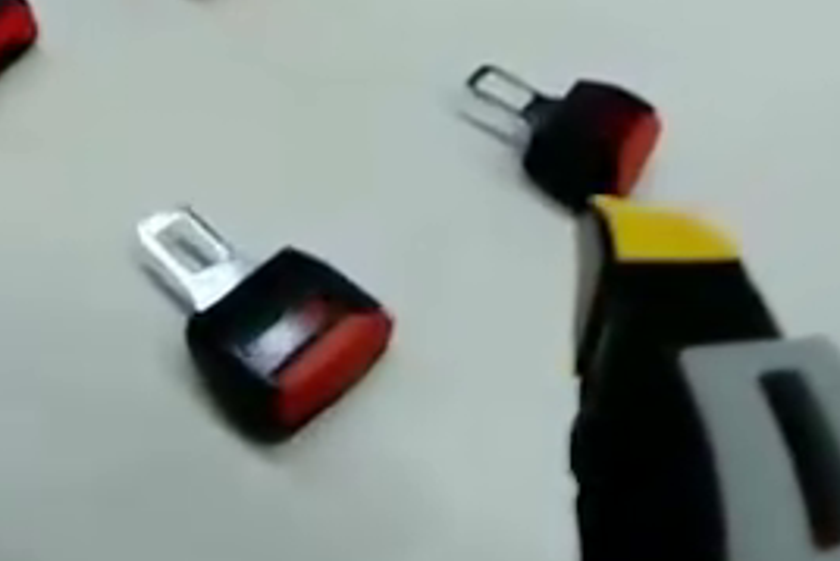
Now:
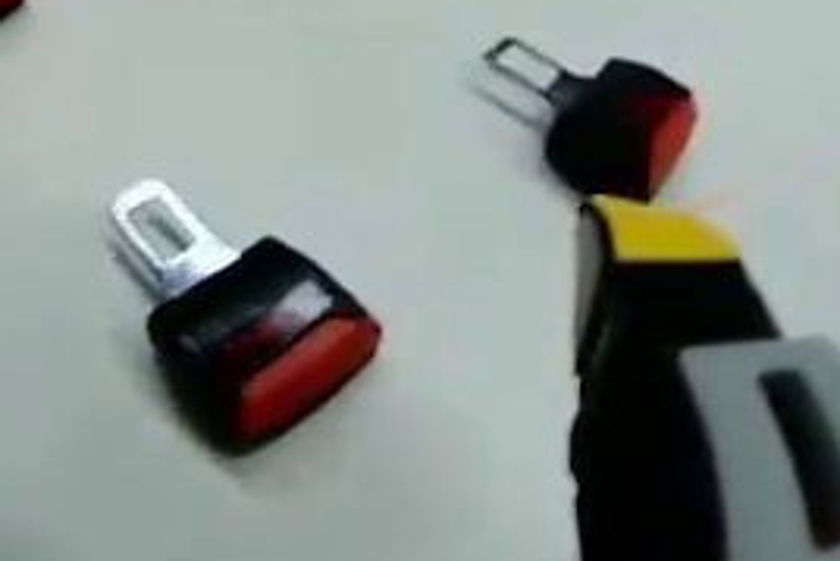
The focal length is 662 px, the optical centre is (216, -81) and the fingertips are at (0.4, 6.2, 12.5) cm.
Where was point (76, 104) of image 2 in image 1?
[94, 139]
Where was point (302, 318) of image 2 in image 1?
[324, 315]
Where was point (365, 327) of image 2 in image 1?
[380, 321]
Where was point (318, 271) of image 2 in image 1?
[335, 273]
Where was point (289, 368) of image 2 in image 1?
[316, 360]
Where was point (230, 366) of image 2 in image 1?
[261, 362]
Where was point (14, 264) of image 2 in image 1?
[50, 288]
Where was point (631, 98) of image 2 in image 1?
[598, 116]
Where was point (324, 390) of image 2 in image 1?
[348, 379]
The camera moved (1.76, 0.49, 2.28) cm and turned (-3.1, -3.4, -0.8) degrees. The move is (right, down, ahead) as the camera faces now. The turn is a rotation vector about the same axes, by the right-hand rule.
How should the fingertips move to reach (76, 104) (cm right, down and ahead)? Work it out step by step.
In image 1: (94, 139)
Lens distortion: small
With the camera's turn undone = (94, 139) rotated by (3.1, 3.4, 0.8) degrees = (133, 97)
Parallax in x = 133 - 76 = 57 px
Pixels from centre = 133 - 216 = -83 px
Depth = (focal length * move right - pixels from centre * move ahead) / parallax = (662 * 1.76 - (-83) * 2.28) / 57 = (1165.12 - (-189.24)) / 57 = 1354.36 / 57 = 23.8 cm
Right of the camera ≈ -5.3 cm
Down from the camera ≈ 7.0 cm
Offset = (right, down, depth) - fingertips = (-5.3, 7.0, 23.8) - (0.4, 6.2, 12.5) = (-5.7, 0.8, 11.3) cm
Between the fingers? no
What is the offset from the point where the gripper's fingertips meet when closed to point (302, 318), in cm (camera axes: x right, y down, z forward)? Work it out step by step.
In image 1: (324, 315)
Lens distortion: too large to triangulate
Estimated depth ≈ 14.2 cm
Right of the camera ≈ 2.1 cm
Down from the camera ≈ 9.9 cm
Offset = (right, down, depth) - fingertips = (2.1, 9.9, 14.2) - (0.4, 6.2, 12.5) = (1.7, 3.7, 1.7) cm
Between the fingers? no
